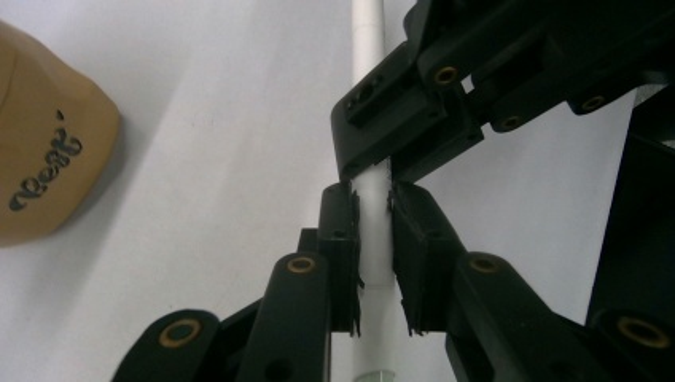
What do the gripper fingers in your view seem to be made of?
Black plastic, with brass-coloured inserts

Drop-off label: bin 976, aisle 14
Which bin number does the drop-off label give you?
Bin 976

Who is nearer to the camera, the spot @ (371, 239) or the surface at (616, 153)?
The spot @ (371, 239)

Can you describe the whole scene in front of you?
Black gripper jaws are closed around a slender white rod or tube over a pale surface, and another black mechanical part reaches in from the upper right to touch it. A tan object with dark lettering sits at the left edge. There is a dark area along the right side.

what is distance of the surface at (223, 142) to the camera
A rough figure will do.
Around 166 mm

How much further from the lens than the surface at (460, 363) is the surface at (169, 129)? A rough figure will do.
Around 98 mm

Need the camera-distance difference: the surface at (266, 54) minus the surface at (454, 350). A rough figure will do.
Around 102 mm

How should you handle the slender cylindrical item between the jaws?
Hold it gently but firmly and keep it aligned so that it doesn't bend or slip.

